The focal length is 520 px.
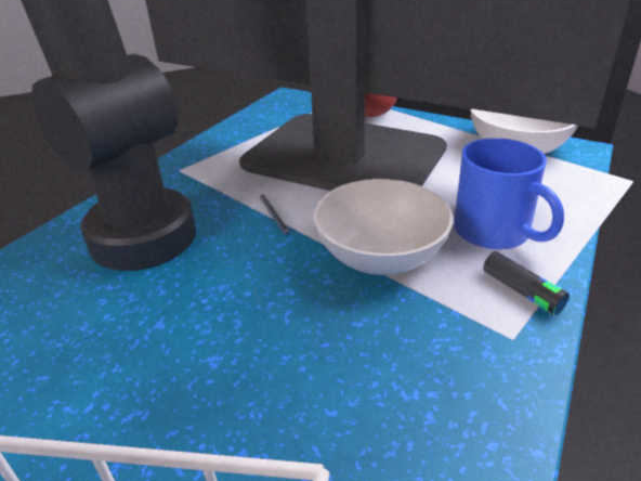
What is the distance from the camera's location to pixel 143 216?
1.520 feet

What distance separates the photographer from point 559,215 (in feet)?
1.378

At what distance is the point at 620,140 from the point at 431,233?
2.192 m

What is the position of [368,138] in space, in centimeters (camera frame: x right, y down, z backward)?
(6.2, -13.0, -65.4)

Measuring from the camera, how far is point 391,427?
332mm

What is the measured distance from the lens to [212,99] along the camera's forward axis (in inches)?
109.34

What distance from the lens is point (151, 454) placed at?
8.23 inches

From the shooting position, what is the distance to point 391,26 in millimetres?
519

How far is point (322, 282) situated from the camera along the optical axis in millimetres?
449

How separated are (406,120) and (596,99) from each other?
290 millimetres

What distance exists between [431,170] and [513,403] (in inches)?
12.30

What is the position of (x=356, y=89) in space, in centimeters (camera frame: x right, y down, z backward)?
(3.9, -16.1, -54.8)

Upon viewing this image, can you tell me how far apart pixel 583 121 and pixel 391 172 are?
20.2cm

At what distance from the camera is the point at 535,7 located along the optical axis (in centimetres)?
44.8

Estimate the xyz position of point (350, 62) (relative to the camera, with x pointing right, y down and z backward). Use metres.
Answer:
(0.031, -0.185, -0.533)

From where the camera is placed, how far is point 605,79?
1.486ft
